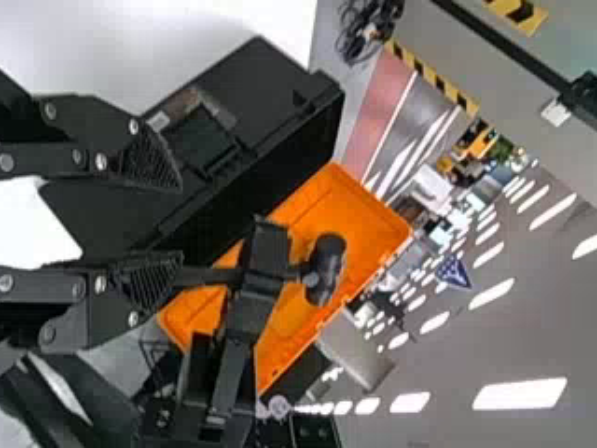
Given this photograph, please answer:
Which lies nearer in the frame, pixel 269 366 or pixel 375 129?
pixel 269 366

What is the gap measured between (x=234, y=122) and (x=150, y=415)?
0.311 metres

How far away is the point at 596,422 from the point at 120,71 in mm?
3290

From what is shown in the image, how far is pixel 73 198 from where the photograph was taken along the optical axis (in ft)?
1.429

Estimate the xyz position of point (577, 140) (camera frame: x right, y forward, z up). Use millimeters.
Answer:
(1545, 2176, 461)

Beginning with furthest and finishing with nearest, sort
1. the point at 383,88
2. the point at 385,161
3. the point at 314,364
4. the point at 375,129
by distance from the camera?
the point at 385,161
the point at 375,129
the point at 383,88
the point at 314,364

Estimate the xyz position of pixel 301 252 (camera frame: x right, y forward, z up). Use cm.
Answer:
(0.5, 63.6, -4.5)

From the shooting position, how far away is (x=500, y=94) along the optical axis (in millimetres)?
2333

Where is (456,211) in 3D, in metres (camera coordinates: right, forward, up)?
(3.633, 9.204, 0.283)

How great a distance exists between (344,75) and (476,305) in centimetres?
426.1

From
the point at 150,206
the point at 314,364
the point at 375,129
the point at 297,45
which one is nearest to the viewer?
the point at 150,206

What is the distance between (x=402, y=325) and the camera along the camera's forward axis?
8.041m

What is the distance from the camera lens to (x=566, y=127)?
217.6 cm

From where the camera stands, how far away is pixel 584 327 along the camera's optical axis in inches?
130.40

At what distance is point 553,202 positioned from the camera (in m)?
6.199

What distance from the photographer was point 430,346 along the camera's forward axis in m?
5.906

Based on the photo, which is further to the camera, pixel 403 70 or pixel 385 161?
pixel 385 161

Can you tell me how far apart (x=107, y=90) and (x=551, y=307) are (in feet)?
15.012

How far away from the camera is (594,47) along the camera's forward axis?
1.983 m

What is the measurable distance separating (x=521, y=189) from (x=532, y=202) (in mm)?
1344

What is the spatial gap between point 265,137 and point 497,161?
9788 millimetres

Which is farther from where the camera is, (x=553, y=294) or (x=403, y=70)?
(x=553, y=294)

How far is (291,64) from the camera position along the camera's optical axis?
0.503 metres
